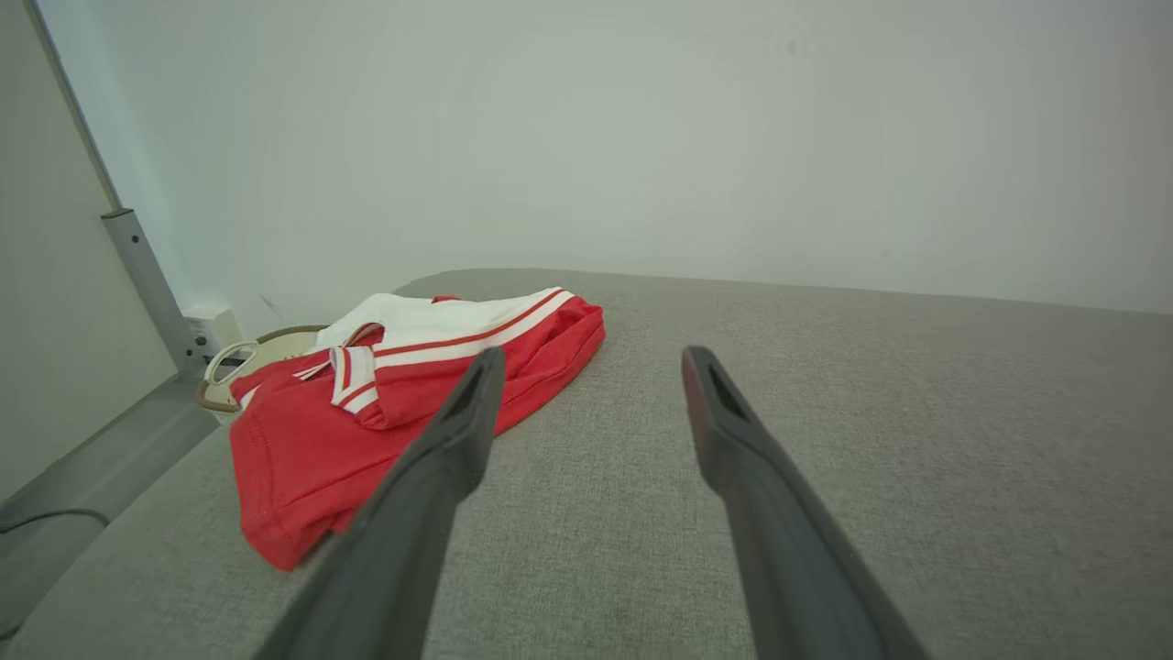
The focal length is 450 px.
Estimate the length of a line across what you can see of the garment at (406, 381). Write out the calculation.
Physical size ≈ 21.8 cm
Opposite edges: (239, 490), (550, 289)
Size in the image = √((550 - 239)² + (490 - 289)²) = 370 px
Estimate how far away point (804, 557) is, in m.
0.057
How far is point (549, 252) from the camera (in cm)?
65.5
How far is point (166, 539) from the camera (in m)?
0.216
